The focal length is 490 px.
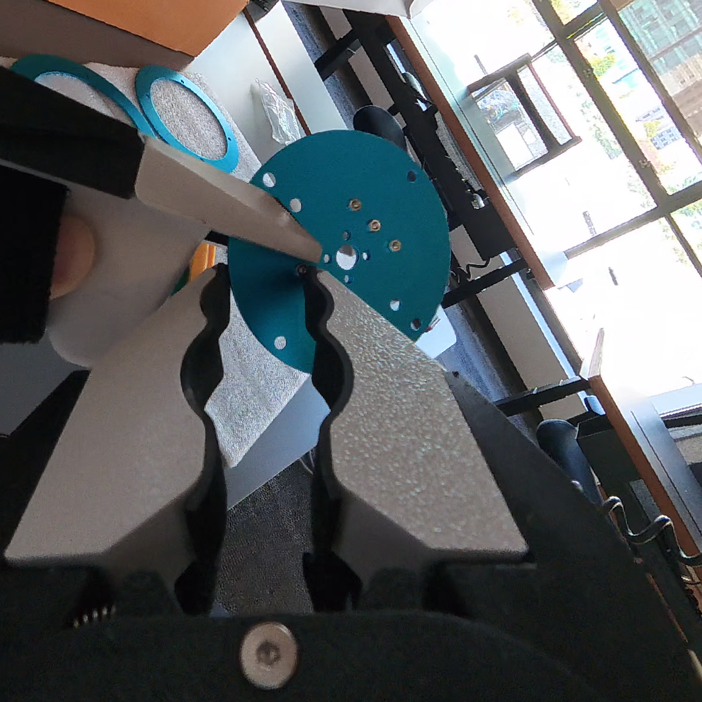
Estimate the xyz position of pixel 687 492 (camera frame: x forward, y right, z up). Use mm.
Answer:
(1670, 958, -402)

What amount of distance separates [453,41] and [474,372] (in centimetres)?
231.7

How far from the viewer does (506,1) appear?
10.590ft

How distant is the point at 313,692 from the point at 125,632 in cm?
2.0

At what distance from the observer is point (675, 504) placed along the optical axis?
1.386m

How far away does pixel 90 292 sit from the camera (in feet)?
0.366

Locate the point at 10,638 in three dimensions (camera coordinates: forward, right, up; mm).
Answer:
(52, -39, -32)

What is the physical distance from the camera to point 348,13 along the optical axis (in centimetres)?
147.0

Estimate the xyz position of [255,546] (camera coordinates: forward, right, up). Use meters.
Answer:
(1.232, -0.253, -0.476)

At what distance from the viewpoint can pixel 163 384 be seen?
0.087 m

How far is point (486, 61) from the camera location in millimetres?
3358

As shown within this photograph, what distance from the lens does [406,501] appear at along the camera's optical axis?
0.074m

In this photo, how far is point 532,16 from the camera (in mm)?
3191

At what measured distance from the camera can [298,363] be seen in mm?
156
